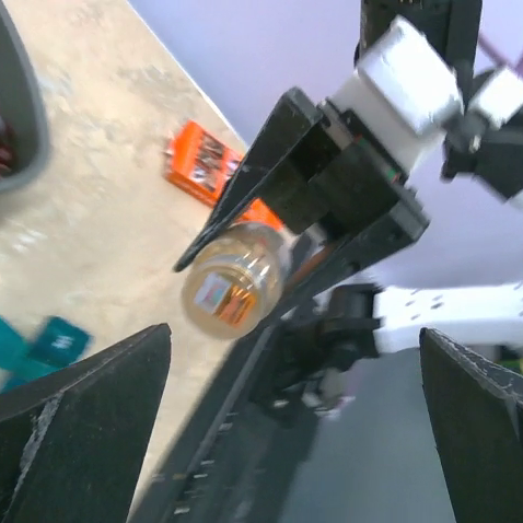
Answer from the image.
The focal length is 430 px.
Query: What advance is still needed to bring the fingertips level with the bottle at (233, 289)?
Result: About 4.4 centimeters.
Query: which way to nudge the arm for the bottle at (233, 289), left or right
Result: Left.
